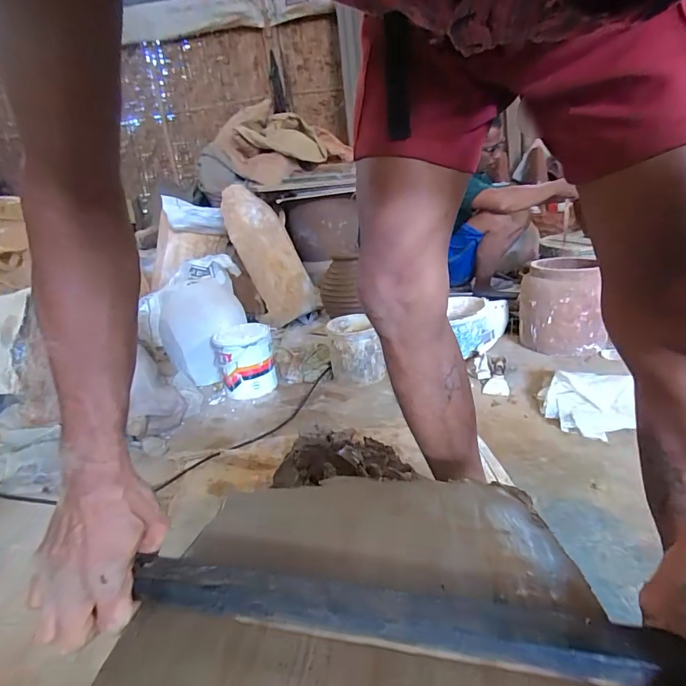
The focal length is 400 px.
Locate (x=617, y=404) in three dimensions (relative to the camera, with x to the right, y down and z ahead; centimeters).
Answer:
(65.1, 14.5, 94.8)

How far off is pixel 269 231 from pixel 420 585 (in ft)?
5.577

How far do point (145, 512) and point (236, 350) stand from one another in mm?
853

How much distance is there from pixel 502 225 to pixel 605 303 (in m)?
1.214

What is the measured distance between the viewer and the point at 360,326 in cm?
131.9

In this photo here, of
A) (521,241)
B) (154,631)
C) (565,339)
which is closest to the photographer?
(154,631)

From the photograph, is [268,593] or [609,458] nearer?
[268,593]

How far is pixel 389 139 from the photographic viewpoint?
43.0 centimetres

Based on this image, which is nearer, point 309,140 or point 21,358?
point 21,358

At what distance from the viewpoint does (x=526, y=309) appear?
132.4 cm

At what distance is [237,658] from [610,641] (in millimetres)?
261

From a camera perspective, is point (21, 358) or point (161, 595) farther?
point (21, 358)

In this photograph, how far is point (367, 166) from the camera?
0.451 metres

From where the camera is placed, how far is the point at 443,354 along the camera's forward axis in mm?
508

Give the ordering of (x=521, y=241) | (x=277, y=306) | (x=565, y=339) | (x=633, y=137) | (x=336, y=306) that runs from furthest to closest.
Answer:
(x=521, y=241), (x=277, y=306), (x=336, y=306), (x=565, y=339), (x=633, y=137)

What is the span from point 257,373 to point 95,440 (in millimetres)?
908

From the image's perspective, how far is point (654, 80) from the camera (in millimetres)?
343

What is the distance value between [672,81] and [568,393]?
824mm

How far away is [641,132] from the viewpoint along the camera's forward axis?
1.178ft

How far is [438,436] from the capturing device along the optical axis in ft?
1.722

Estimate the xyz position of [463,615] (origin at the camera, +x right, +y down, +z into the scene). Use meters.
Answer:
(0.090, 0.202, 0.296)

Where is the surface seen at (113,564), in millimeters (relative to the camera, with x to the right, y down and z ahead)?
(-182, 176, 317)

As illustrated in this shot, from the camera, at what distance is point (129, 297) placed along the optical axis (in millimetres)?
368
